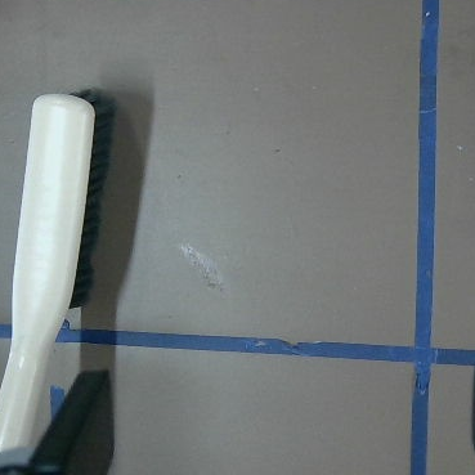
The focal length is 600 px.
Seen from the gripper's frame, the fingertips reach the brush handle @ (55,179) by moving 4.7 inches left, 1.2 inches up and 7.4 inches forward.
